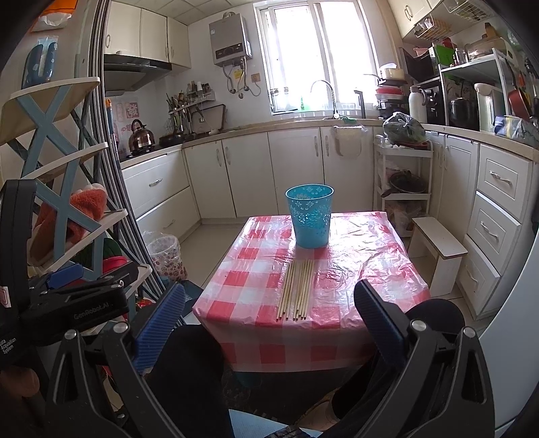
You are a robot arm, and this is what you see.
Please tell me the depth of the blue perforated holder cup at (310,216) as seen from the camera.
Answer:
53.8 cm
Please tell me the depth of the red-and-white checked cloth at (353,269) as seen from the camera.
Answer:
47.7 cm
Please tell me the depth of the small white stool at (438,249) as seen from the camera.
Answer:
69.3 cm
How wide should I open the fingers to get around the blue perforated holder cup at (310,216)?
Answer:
11.1 cm
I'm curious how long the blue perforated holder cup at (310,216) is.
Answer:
19.7 cm
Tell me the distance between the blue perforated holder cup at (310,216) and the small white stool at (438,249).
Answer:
67.6 cm
